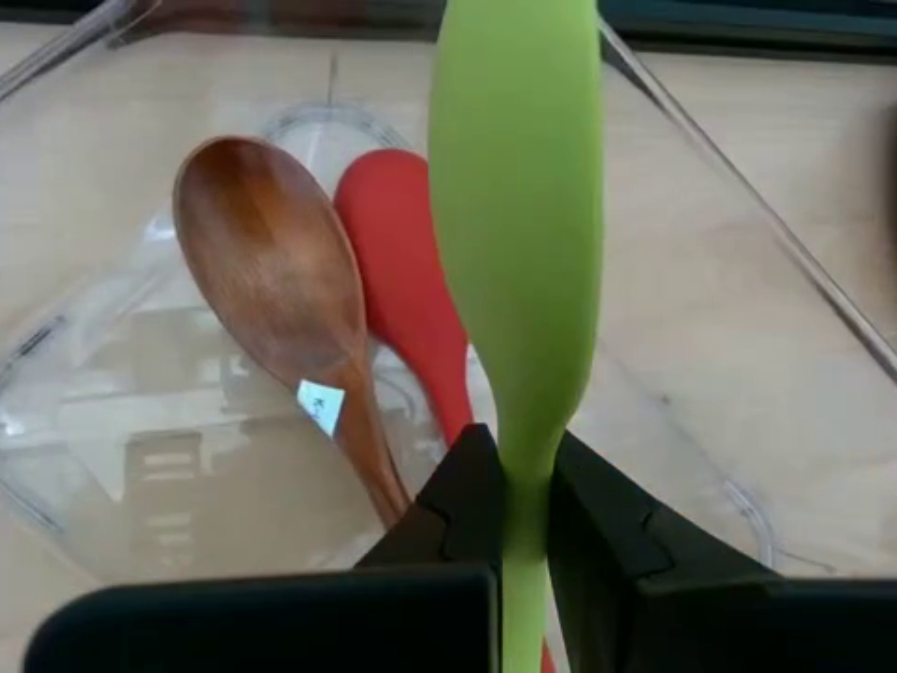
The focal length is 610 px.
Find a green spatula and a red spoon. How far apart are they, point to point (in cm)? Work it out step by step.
Green spatula: pixel (514, 105), depth ≈ 7.1 cm
Red spoon: pixel (380, 199), depth ≈ 17.3 cm
Gap across the image ≈ 3.2 cm
Depth gap = 17.3 - 7.1 = 10.2 cm
Straight-line distance = √(gap across the image² + depth gap²) = √(3.2² + 10.2²) = 10.7 cm
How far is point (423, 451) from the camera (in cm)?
17.5
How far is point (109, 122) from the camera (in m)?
0.163
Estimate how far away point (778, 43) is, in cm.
23.1
